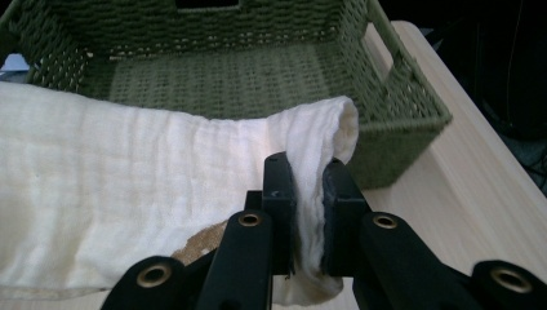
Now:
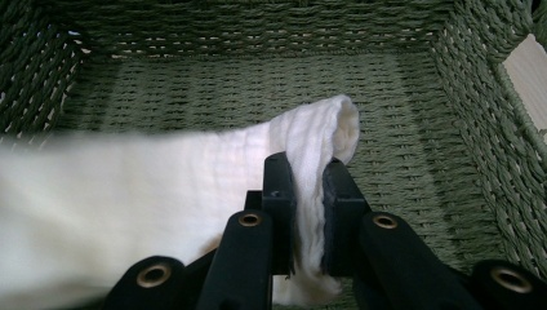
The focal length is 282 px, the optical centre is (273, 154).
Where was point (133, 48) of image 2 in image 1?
[126, 50]
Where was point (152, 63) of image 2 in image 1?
[141, 61]
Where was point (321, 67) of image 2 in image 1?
[262, 56]
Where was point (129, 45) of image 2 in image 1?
[123, 48]
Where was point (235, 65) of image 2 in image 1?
[201, 58]
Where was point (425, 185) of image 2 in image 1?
hidden
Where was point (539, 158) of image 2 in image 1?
[381, 86]
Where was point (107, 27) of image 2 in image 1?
[108, 35]
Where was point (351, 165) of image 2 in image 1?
hidden
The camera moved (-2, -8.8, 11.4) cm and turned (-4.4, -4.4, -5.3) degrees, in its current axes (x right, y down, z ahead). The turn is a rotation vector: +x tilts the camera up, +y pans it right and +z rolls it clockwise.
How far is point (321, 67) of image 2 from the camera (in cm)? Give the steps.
Match in image 1: (262, 56)
Lens distortion: small
Without the rotation = (262, 56) rotated by (4.4, 4.4, 5.3) degrees = (294, 31)
Shift in y = 31 - 67 = -36 px
Pixels from centre = 31 - 154 = -123 px
Depth = (focal length * move down - pixels from centre * move ahead) / shift = (282 * (-8.8) - (-123) * 11.4) / (-36) = (-2481.6 - (-1402.2)) / (-36) = -1079.4 / (-36) = 30.0 cm
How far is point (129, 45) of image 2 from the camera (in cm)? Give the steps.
Match in image 1: (123, 48)
Lens distortion: small
Without the rotation = (123, 48) rotated by (4.4, 4.4, 5.3) degrees = (156, 14)
Shift in y = 14 - 45 = -31 px
Pixels from centre = 14 - 154 = -140 px
Depth = (focal length * move down - pixels from centre * move ahead) / shift = (282 * (-8.8) - (-140) * 11.4) / (-31) = (-2481.6 - (-1596)) / (-31) = -885.6 / (-31) = 28.6 cm
